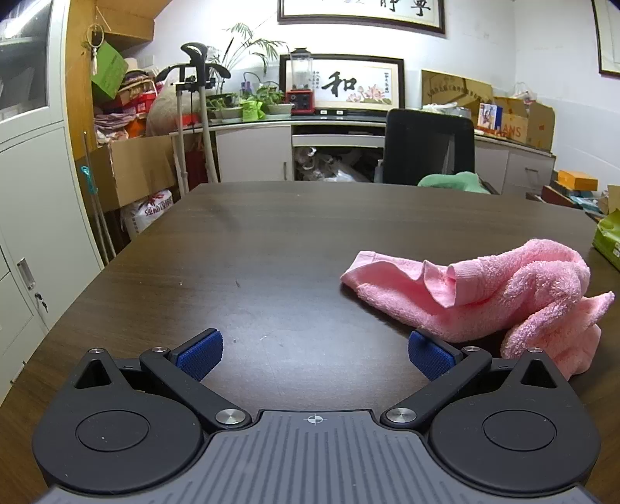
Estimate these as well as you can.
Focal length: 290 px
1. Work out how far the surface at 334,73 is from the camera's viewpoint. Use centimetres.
166.6 centimetres
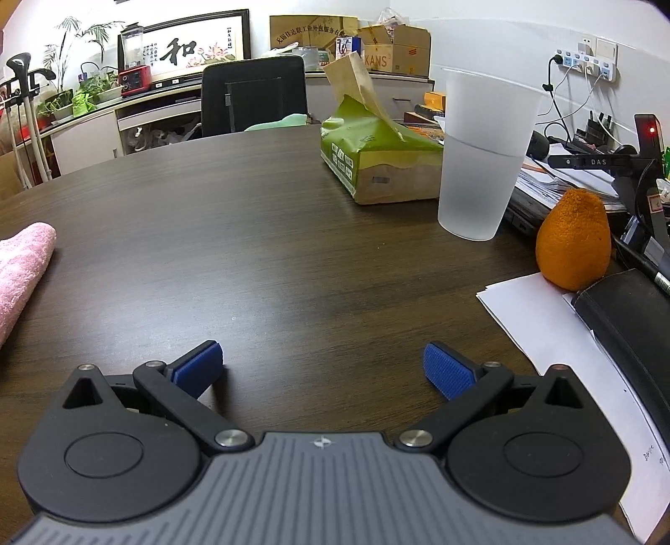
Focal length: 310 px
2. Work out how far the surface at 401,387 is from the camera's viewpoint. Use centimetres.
13.9 centimetres
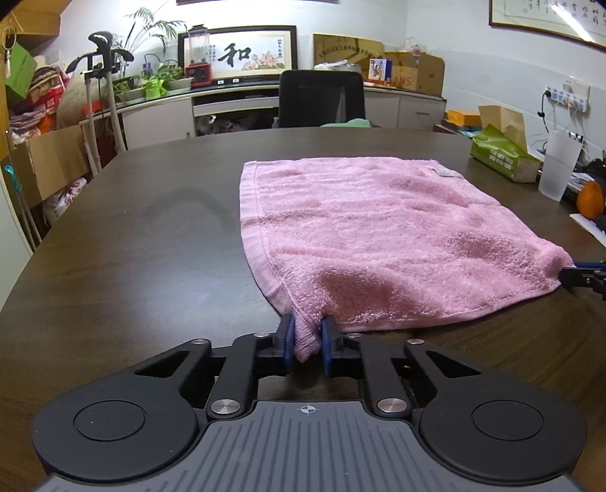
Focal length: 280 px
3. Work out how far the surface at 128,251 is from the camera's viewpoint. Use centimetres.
22.5 centimetres
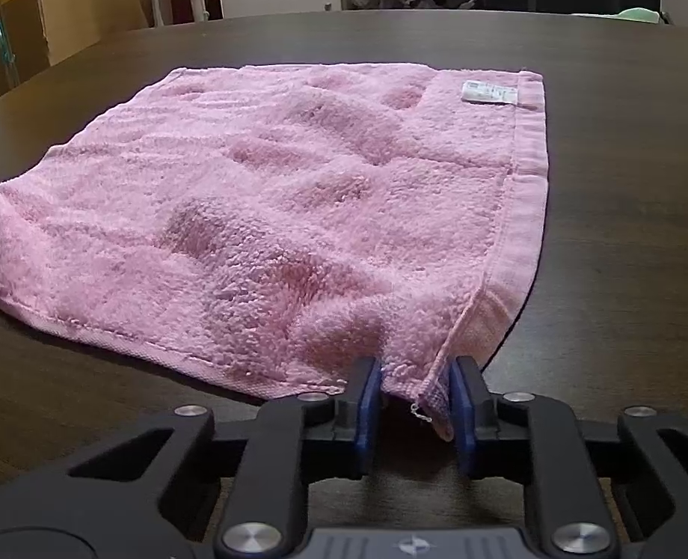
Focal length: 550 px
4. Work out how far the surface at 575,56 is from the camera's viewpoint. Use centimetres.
43.2 centimetres
